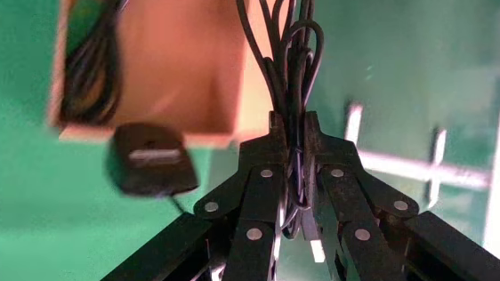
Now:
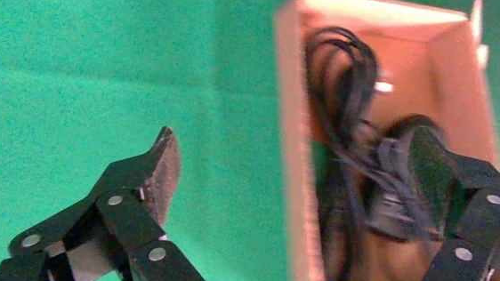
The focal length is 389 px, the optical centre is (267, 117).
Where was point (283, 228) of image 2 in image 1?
[47, 60]
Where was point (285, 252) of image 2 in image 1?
[45, 79]
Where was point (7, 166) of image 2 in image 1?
out of view
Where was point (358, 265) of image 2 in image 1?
[113, 104]
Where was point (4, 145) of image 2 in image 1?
out of view
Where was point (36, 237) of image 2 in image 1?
on the gripper
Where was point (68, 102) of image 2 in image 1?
out of view
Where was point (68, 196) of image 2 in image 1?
out of view
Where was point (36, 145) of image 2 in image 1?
out of view
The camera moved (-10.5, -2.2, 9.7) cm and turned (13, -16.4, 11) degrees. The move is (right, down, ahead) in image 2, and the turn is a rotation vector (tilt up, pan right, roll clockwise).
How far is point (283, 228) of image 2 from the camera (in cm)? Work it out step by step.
Match in image 1: (47, 60)
Lens distortion: small
Corrected for the turn = (47, 60) rotated by (-13, 16.4, -11) degrees = (178, 179)
Disparity in x = 178 − 283 = -105 px
Pixels from centre = 178 − 267 = -89 px
Depth = (focal length × move right − pixels from centre × move ahead) / disparity = (389 × (-10.5) − (-89) × 9.7) / (-105) = (-4084.5 − (-863.3)) / (-105) = -3221.2 / (-105) = 30.7 cm
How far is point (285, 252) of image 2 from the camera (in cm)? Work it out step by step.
Match in image 1: (45, 79)
Lens distortion: small
Corrected for the turn = (45, 79) rotated by (-13, 16.4, -11) degrees = (178, 196)
Disparity in x = 178 − 285 = -107 px
Pixels from centre = 178 − 267 = -89 px
Depth = (focal length × move right − pixels from centre × move ahead) / disparity = (389 × (-10.5) − (-89) × 9.7) / (-107) = (-4084.5 − (-863.3)) / (-107) = -3221.2 / (-107) = 30.1 cm
